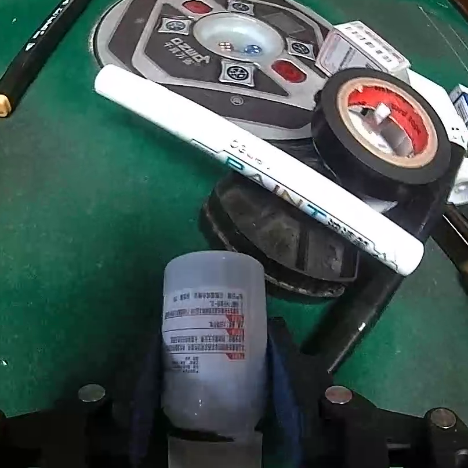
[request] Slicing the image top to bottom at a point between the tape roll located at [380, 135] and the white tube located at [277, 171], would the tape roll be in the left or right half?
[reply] right
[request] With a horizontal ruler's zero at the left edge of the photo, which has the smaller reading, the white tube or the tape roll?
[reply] the white tube
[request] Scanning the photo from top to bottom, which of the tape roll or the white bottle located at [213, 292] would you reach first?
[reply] the tape roll
